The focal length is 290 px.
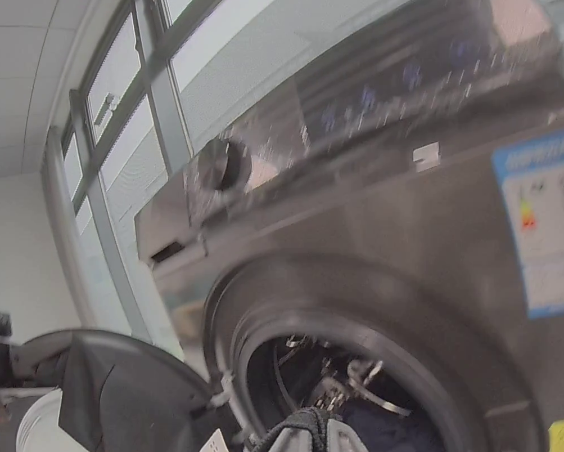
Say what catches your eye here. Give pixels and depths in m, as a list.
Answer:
- garment (143, 446): 0.335 m

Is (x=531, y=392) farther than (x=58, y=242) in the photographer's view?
No

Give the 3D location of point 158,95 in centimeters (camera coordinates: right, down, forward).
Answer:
(-70.7, -75.5, 157.8)

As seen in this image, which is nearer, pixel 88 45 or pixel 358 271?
pixel 358 271

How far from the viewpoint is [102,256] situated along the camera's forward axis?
2654 mm

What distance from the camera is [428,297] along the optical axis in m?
0.192

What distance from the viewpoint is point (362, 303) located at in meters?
0.236

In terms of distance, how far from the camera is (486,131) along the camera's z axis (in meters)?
0.149

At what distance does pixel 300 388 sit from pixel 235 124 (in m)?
0.476

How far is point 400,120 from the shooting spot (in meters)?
0.176

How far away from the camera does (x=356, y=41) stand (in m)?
0.198

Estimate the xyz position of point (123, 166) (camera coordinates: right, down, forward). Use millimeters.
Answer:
(-1254, -488, 2192)

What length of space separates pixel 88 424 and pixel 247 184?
417 mm

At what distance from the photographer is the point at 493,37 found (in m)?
0.130

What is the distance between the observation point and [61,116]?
9.543 ft

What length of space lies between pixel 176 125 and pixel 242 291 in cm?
152.1

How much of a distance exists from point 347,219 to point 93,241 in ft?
10.704

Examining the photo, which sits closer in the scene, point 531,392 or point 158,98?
point 531,392
